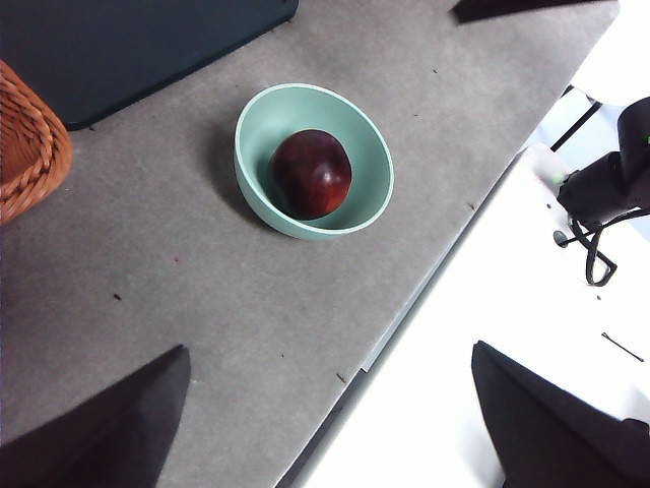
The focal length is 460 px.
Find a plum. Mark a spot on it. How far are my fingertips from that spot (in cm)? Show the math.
Where the fingertips would meet: at (336, 355), depth ~ 12.3 cm
Plum: at (310, 170), depth ~ 31.8 cm
Forward = object depth - fingertip depth = 31.8 - 12.3 = 19.5 cm
Right of the fingertips ~ -1.7 cm
Down from the fingertips ~ -8.1 cm
Total distance = sqrt(forward**2 + right**2 + down**2) = sqrt(19.5**2 + (-1.7)**2 + (-8.1)**2) = 21.2 cm
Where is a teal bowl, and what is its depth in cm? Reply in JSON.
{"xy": [280, 111], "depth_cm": 35.6}
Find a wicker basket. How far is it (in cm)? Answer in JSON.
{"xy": [35, 141], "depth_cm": 24.8}
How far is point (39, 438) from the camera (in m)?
0.078
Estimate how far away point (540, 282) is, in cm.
44.8
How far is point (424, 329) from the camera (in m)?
0.376
